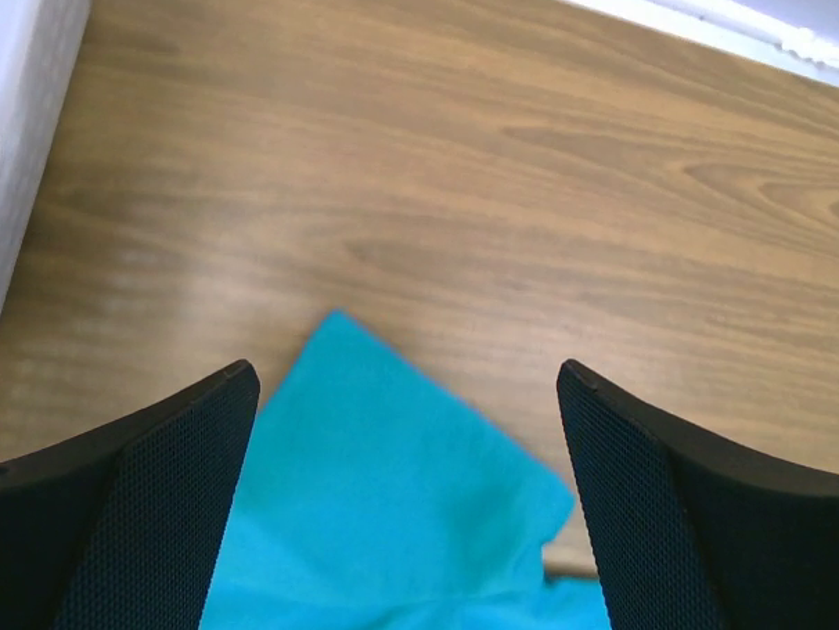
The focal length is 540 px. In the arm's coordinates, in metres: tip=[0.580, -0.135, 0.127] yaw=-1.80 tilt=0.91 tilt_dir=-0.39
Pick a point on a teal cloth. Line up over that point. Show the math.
Teal cloth: at (388, 511)
Where the gripper would land: (370, 350)
Offset right in the image ≈ 0.008 m
Offset up in the image ≈ -0.072 m
Image right, in the arm's axes = (cos(yaw), sin(yaw)) = (cos(-1.80), sin(-1.80)) = (-0.227, -0.974)
Image up, in the arm's axes = (-sin(yaw), cos(yaw)) = (0.974, -0.227)
Move = offset right · image right + offset up · image up = 0.008 · (-0.227, -0.974) + (-0.072) · (0.974, -0.227) = (-0.072, 0.009) m
Goal = tip + move = (0.580, -0.135) + (-0.072, 0.009) = (0.508, -0.126) m
Distance to move = √((-0.072)² + 0.009²) = 0.073 m
Lined up before the move (within 0.02 m)? 0.073 ≥ 0.02, so no
